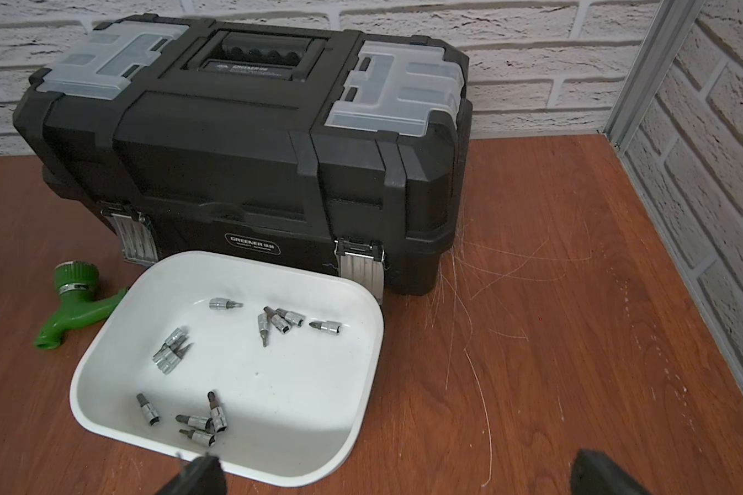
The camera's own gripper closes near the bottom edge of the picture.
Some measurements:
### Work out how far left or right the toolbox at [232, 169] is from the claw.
142 mm to the left

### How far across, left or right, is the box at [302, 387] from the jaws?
96 mm to the left

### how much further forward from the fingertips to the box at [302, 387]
206 mm

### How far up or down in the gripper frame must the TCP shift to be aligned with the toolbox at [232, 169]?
16 mm up

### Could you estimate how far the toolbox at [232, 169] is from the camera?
310 mm

